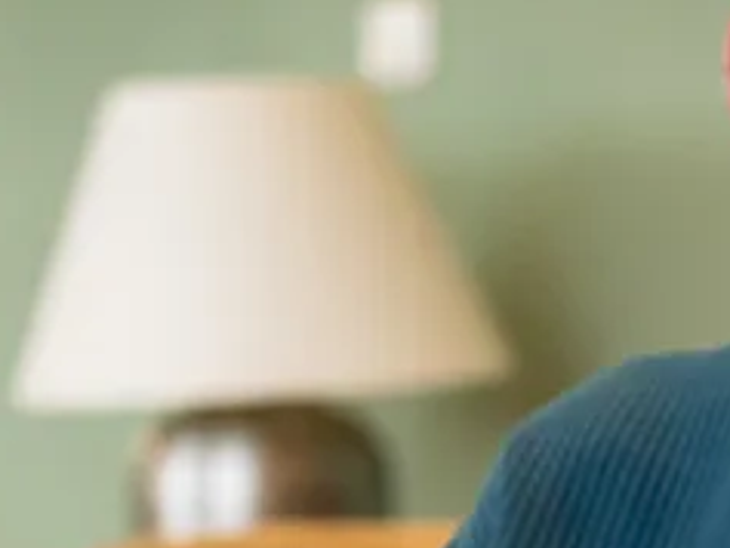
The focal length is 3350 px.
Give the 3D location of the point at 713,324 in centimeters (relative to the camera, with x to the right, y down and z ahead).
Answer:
(41, 6, 396)

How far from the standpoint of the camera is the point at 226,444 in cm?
388

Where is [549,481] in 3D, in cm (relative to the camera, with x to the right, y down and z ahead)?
(7, 8, 136)

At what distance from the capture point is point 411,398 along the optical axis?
437cm

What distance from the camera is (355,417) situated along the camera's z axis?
13.3 feet

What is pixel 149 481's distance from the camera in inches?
155

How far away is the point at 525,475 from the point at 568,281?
9.12 ft

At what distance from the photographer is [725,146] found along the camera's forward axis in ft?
12.8

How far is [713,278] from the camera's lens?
155 inches

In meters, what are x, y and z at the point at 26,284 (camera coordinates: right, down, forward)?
(-0.48, 0.02, 4.93)

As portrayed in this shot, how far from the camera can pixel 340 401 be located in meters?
4.38

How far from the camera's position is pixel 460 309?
3879mm

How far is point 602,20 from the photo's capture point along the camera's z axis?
4065 millimetres

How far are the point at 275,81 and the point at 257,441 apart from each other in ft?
1.35
